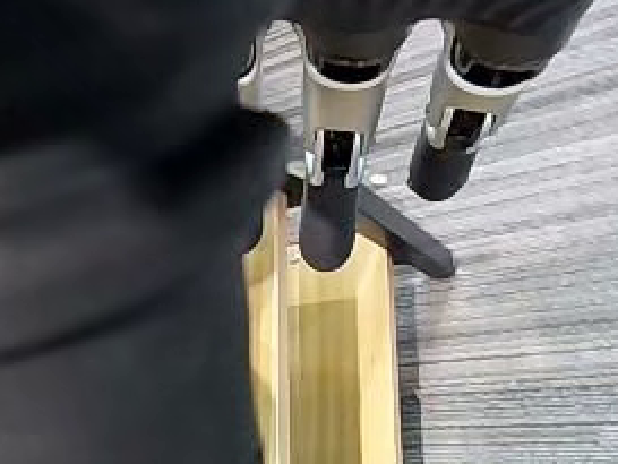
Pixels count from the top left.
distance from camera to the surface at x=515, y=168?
606 millimeters

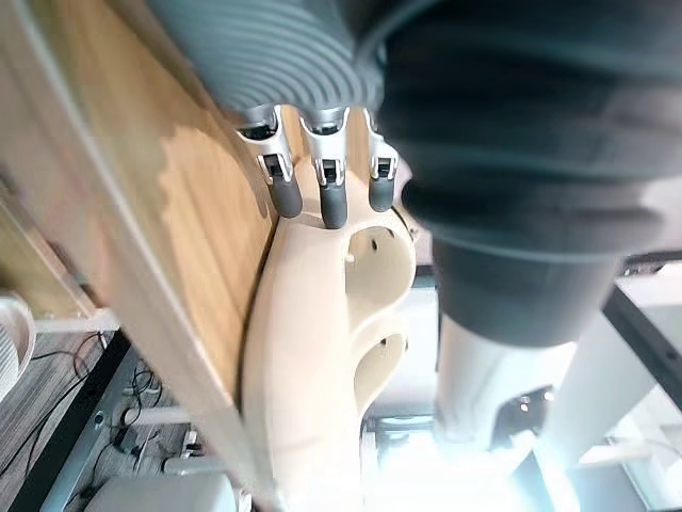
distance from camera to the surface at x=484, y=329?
62 millimeters

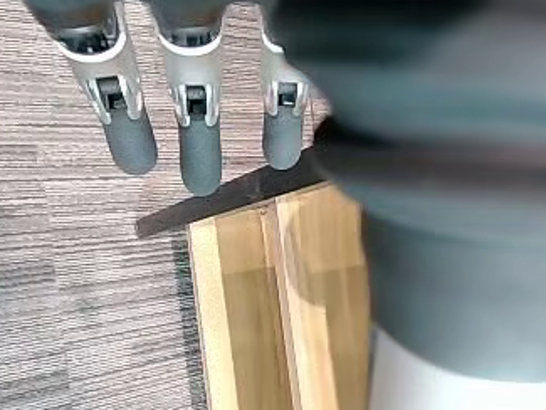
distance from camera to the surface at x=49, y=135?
527 millimeters

